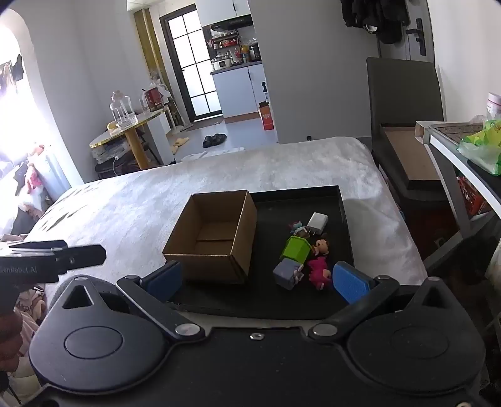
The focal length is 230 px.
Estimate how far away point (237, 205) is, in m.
0.53
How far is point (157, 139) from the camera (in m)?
1.93
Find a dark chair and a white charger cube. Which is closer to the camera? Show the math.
Dark chair: at (404, 91), depth ≈ 74.6 cm
White charger cube: at (317, 223), depth ≈ 49.3 cm
Comparison: 49.3 < 74.6
Closer: white charger cube
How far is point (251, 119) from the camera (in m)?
2.78
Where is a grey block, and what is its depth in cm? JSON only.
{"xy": [286, 274], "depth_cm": 39.0}
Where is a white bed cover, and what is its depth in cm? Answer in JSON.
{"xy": [125, 200], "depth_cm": 86.2}
